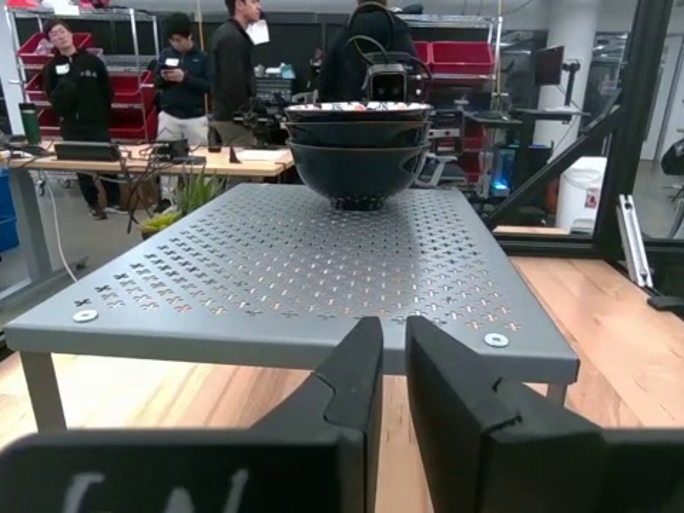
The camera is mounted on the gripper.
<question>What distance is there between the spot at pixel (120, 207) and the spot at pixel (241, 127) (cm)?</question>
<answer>approximately 160.7 cm</answer>
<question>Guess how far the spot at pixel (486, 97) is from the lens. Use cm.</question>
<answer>approximately 456.8 cm</answer>
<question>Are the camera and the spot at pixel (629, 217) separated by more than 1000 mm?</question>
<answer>no</answer>
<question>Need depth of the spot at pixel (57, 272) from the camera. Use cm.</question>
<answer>approximately 293.1 cm</answer>
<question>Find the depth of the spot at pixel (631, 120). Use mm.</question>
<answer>approximately 663 mm</answer>
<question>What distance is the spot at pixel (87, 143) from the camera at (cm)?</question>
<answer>approximately 214.1 cm</answer>
